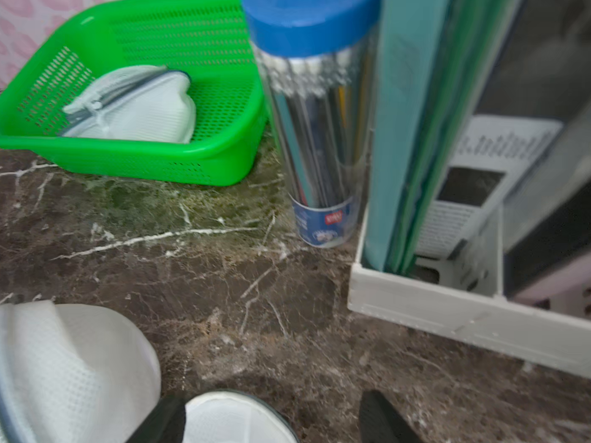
does the blue lid fall within 20 centimeters of gripper tips
Return a boolean.
True
